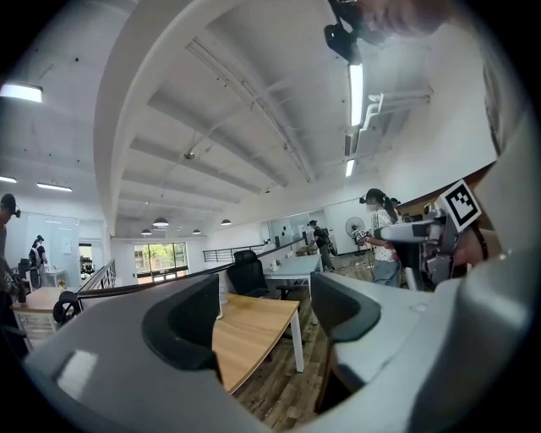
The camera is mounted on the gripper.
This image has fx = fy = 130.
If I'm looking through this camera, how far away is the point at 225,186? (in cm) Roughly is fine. 541cm
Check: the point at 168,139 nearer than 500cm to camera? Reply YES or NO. YES
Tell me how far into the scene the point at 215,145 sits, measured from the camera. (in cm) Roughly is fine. 299cm
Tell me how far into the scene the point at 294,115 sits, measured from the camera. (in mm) 2236mm
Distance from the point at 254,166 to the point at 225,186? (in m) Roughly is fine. 2.10m
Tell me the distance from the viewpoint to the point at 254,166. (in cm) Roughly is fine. 393cm
